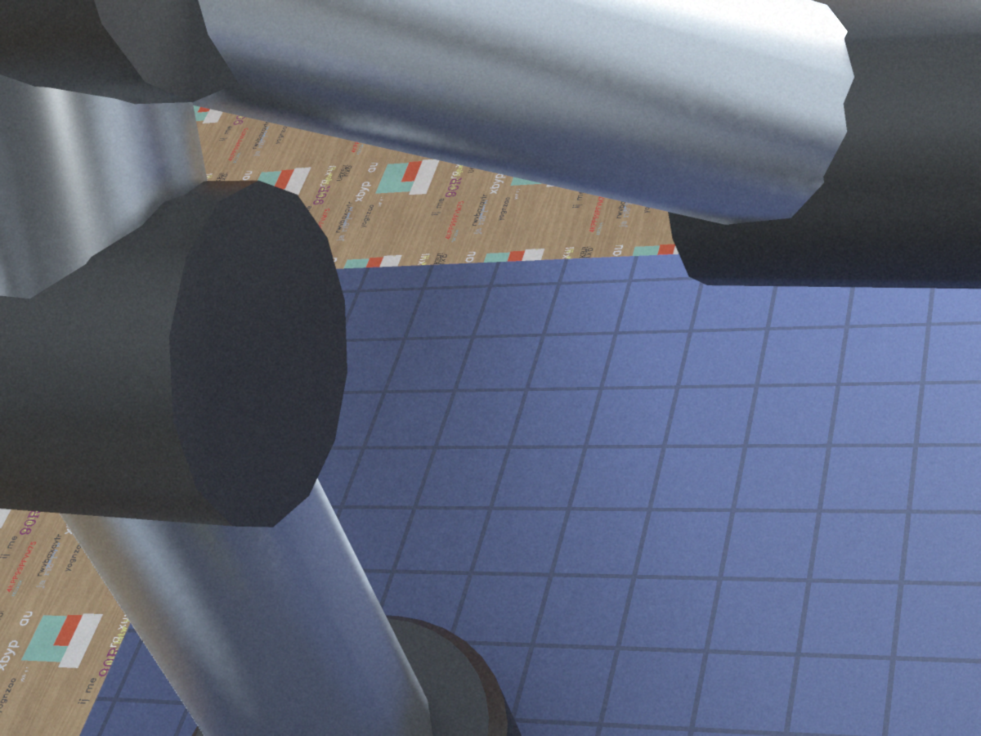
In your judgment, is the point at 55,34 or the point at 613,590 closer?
the point at 55,34

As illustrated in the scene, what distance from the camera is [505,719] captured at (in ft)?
1.57

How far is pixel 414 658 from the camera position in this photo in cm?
49.6

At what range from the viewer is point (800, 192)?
0.40 m

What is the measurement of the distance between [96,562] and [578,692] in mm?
170

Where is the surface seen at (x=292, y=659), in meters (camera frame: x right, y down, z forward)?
(-0.046, 0.067, 0.419)

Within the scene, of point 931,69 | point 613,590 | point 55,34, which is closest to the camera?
point 55,34

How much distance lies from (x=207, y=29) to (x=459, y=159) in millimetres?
66

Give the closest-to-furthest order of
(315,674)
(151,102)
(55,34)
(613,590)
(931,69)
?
(55,34), (151,102), (931,69), (315,674), (613,590)

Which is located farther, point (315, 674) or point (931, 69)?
point (315, 674)

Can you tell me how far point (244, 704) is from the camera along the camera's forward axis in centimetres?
42.5

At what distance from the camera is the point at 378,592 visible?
1.853ft

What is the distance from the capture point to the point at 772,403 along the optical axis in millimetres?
577

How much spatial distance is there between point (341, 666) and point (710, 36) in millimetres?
170

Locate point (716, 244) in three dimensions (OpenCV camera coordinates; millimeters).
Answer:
(52, -28, 420)

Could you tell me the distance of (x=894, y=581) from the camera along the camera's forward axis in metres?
0.52

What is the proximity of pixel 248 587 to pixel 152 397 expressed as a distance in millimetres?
76

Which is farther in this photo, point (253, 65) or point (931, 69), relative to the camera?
point (931, 69)

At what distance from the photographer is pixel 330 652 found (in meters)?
0.43

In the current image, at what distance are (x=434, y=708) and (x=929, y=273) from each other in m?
0.17

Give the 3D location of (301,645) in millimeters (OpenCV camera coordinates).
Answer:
(-44, 64, 418)

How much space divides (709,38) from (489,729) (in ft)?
0.63

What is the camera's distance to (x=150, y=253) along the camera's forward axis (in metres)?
0.34
